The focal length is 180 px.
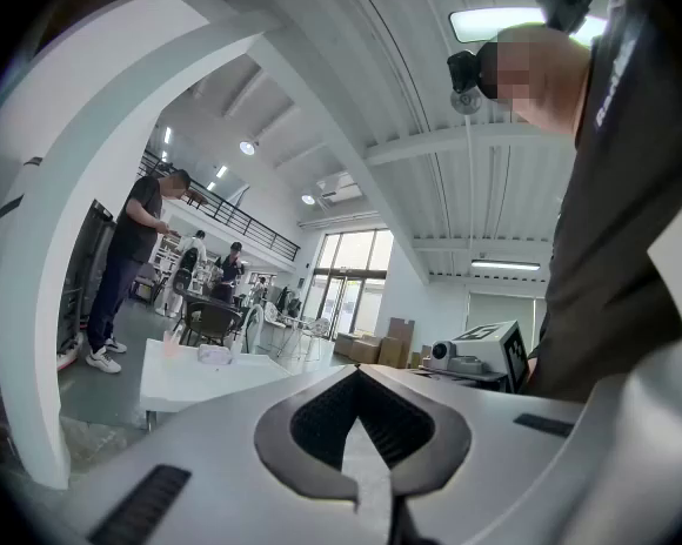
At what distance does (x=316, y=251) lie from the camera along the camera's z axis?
6796mm

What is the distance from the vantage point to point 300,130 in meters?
4.29

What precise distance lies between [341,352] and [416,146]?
4128mm

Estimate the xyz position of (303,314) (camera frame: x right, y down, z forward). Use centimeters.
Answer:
(-134.1, 150.0, 626.4)

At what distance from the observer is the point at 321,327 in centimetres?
330.2

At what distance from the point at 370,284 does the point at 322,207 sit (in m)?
3.35

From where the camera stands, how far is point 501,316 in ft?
10.56

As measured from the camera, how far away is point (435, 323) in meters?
3.94

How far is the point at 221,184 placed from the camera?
18.192ft

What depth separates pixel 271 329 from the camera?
10.857ft

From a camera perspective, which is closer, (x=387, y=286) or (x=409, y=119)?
(x=409, y=119)

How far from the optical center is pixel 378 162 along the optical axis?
157.3 centimetres

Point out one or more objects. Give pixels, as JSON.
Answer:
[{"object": "cup", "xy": [171, 343]}]

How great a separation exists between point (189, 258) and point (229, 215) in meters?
3.56

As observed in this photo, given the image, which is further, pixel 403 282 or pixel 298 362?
pixel 403 282

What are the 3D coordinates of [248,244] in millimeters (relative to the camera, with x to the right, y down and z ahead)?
(-3192, -959, 5805)

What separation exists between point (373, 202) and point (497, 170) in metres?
1.43

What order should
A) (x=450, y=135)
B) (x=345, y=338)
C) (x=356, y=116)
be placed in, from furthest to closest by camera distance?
1. (x=345, y=338)
2. (x=356, y=116)
3. (x=450, y=135)
